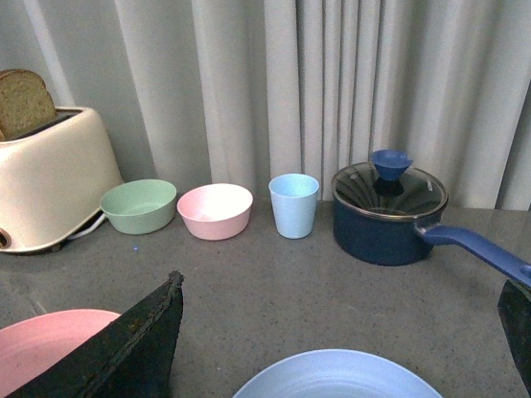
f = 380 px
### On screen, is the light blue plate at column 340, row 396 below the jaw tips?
Yes.

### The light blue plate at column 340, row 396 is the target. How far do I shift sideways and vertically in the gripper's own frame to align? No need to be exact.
Move 2 cm right and 27 cm down.

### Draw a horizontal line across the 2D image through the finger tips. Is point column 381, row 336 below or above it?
Point column 381, row 336 appears below the finger tips in the 2D image.

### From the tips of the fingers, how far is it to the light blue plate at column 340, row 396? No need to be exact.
I'd put it at 30 cm.

